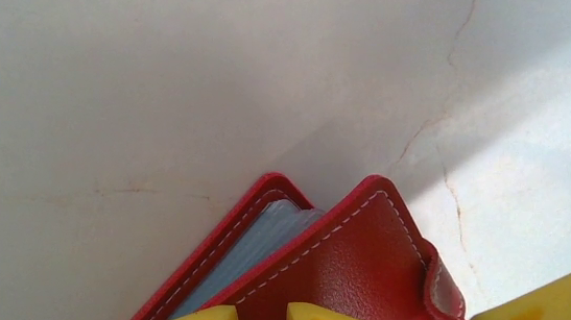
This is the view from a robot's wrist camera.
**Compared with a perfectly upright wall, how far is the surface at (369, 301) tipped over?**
About 85°

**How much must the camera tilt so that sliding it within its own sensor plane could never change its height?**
About 30°

